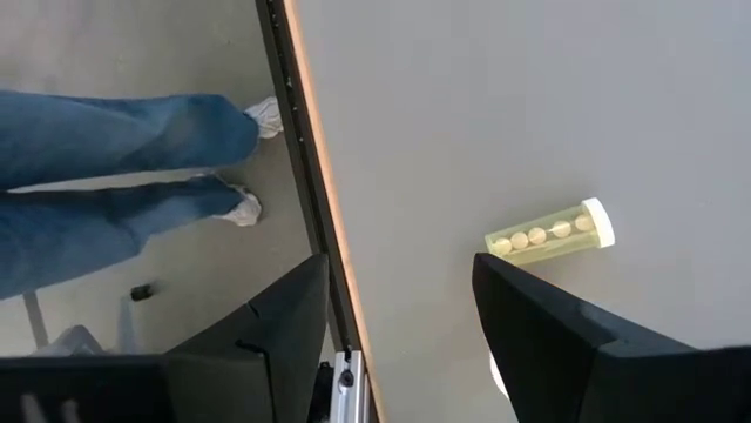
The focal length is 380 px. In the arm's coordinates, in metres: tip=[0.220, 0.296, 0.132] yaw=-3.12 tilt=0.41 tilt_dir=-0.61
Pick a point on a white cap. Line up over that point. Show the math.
White cap: pixel (593, 206)
Where the gripper would land: (460, 218)
Error right in the image ≈ 0.070 m
Error up in the image ≈ 0.011 m
Image right, in the arm's axes = (cos(yaw), sin(yaw)) = (cos(-3.12), sin(-3.12)) = (-1.000, -0.022)
Image up, in the arm's axes = (-sin(yaw), cos(yaw)) = (0.022, -1.000)
Move = error right × image right + error up × image up = 0.070 × (-1.000, -0.022) + 0.011 × (0.022, -1.000) = (-0.070, -0.013) m
New position = tip + move = (0.220, 0.296) + (-0.070, -0.013) = (0.150, 0.283) m
Length of the move = √((-0.070)² + (-0.013)²) = 0.071 m
Lined up already (within 0.02 m)? 0.071 ≥ 0.02, so no
